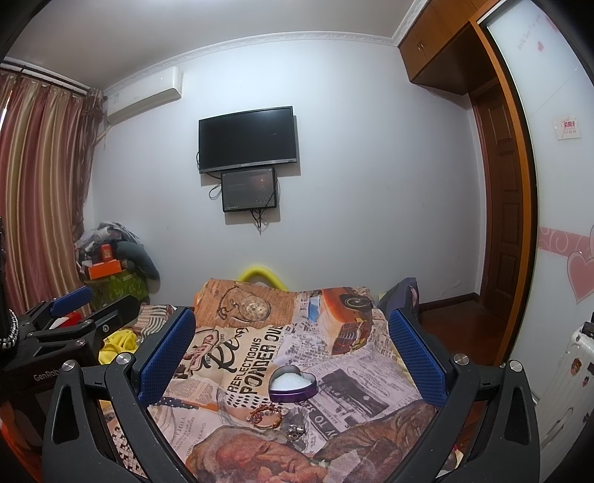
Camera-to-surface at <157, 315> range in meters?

Roughly 1.13 m from the viewpoint.

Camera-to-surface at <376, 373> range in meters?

Roughly 0.44 m from the viewpoint.

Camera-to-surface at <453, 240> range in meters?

Roughly 1.67 m from the viewpoint.

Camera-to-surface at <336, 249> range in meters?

Roughly 1.71 m from the viewpoint.

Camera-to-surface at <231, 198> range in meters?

Roughly 1.60 m from the viewpoint.

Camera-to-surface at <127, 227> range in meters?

Roughly 1.74 m from the viewpoint.

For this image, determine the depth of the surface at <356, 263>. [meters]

I'd say 1.73 m.

